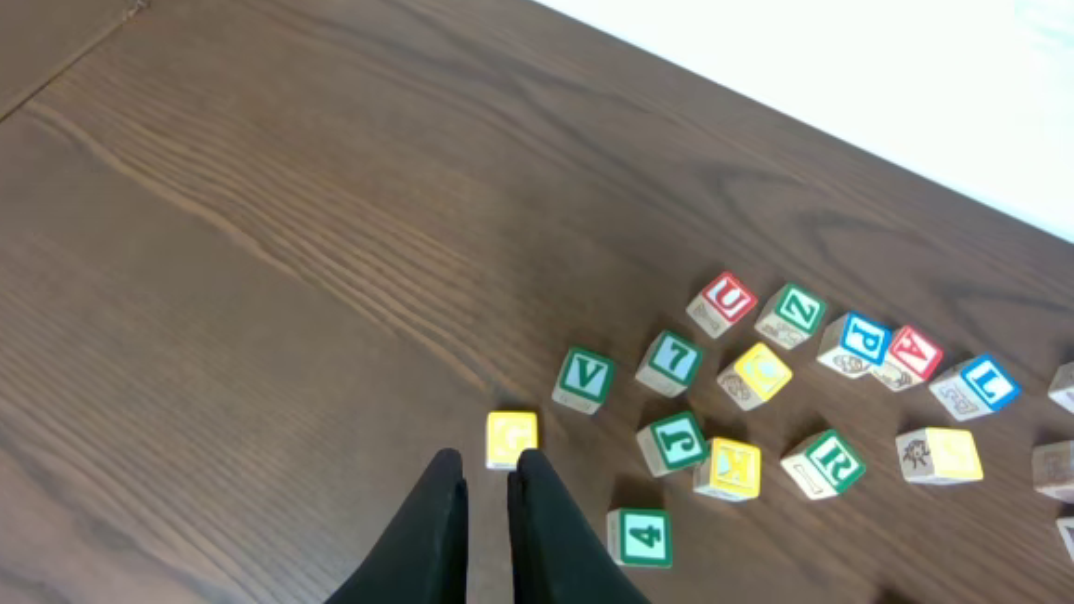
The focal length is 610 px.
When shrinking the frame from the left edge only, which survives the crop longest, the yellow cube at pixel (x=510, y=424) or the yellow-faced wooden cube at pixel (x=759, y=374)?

the yellow-faced wooden cube

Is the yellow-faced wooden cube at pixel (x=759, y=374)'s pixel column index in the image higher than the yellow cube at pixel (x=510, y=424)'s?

yes

